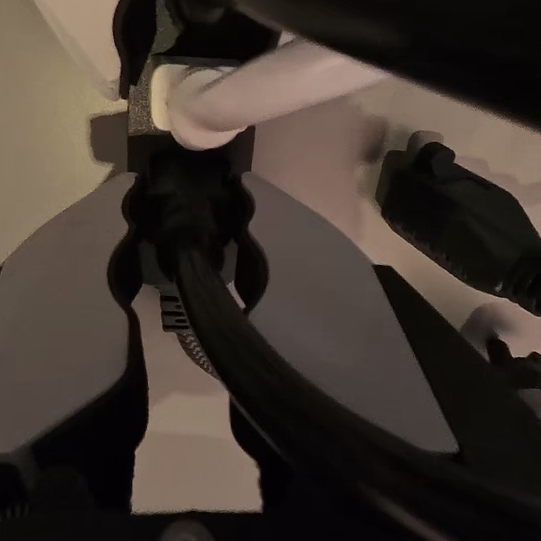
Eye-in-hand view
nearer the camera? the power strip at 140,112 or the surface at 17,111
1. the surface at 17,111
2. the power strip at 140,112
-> 2.
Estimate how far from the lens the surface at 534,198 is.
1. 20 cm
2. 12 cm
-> 1.
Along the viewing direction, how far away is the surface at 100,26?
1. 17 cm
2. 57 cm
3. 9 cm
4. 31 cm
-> 3.
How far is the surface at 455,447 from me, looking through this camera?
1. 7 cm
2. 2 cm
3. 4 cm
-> 1.
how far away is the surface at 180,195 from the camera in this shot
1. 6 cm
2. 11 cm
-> 2.
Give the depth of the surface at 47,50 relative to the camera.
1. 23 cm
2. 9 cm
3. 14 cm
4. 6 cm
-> 3.
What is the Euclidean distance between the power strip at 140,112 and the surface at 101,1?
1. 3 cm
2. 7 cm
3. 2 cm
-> 1.
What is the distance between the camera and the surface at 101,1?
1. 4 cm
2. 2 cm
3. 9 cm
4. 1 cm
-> 3.
